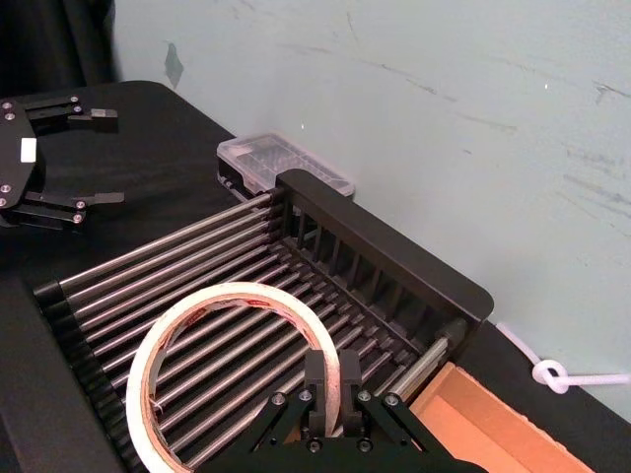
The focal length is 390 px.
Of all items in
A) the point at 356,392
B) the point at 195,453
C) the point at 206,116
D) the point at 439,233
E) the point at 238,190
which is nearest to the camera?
the point at 356,392

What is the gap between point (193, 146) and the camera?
1.820 ft

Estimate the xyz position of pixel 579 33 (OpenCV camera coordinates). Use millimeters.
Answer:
(156, -125, 230)

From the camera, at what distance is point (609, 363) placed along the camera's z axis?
11.59 inches

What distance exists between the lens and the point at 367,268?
0.324 metres

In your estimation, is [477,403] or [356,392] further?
[477,403]

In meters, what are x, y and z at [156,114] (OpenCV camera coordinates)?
(-0.259, -0.205, 0.619)

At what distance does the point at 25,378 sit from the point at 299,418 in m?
0.151

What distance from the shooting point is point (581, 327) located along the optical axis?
30.0 centimetres

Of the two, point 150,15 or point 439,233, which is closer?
point 439,233

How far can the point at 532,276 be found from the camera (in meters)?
0.313

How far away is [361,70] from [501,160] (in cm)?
15.4

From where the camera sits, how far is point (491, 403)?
10.55 inches

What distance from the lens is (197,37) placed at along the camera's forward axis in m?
0.566

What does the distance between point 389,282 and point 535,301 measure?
0.125m

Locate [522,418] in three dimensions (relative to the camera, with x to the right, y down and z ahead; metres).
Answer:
(0.136, 0.117, 0.256)

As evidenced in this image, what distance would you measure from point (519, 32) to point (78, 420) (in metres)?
0.340

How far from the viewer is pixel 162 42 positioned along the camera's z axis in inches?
25.90

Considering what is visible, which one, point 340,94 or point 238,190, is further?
point 238,190

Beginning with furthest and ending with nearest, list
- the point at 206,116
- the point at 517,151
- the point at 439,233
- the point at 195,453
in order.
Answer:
1. the point at 206,116
2. the point at 439,233
3. the point at 517,151
4. the point at 195,453

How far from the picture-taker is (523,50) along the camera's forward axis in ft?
0.837

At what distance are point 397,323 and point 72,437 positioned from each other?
0.234 metres

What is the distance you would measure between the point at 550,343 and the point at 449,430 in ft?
0.395
